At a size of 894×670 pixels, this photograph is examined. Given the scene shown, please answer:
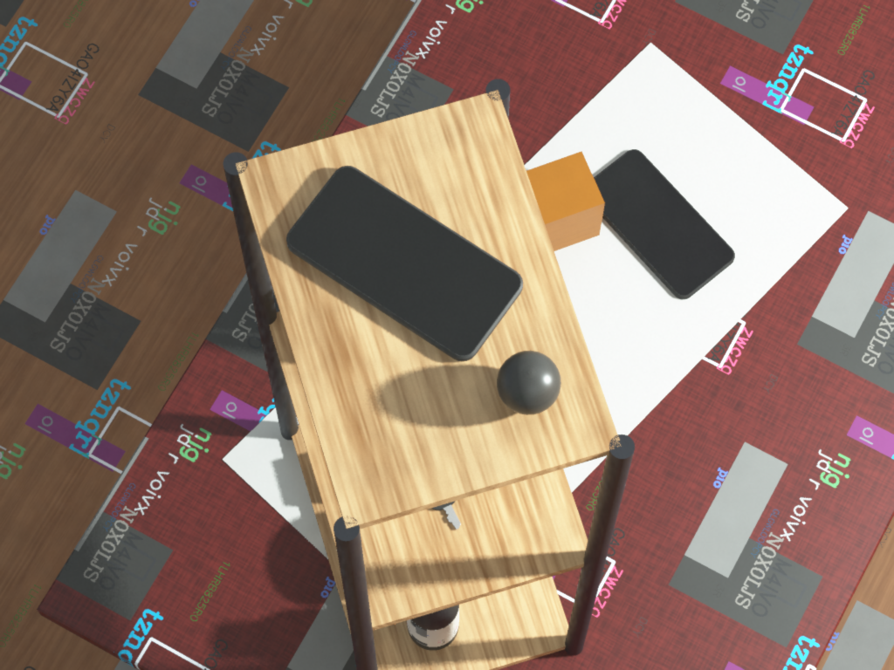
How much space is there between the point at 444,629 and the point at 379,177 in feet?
1.893

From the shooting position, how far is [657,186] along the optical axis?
2333 mm

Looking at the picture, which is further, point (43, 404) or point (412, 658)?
point (43, 404)

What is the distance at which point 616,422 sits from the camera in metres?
2.261

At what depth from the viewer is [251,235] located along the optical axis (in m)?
1.769

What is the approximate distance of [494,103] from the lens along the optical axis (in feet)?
5.516

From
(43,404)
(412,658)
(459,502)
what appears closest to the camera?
(459,502)

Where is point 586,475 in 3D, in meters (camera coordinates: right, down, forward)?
(0.130, 0.132, 2.243)

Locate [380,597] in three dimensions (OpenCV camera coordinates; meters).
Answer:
(-0.052, 0.205, 1.878)

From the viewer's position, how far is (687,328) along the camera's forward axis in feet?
7.522

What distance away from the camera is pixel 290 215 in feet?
5.423

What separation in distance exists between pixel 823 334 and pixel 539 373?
0.782 metres

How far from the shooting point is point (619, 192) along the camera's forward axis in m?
2.331

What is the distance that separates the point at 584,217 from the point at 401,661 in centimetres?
45.1

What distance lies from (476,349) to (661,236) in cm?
73.5

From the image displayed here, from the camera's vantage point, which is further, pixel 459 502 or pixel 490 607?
pixel 490 607

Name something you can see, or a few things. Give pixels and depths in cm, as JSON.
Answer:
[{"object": "ball", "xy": [528, 382], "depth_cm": 156.8}]

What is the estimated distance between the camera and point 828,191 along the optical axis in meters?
2.340
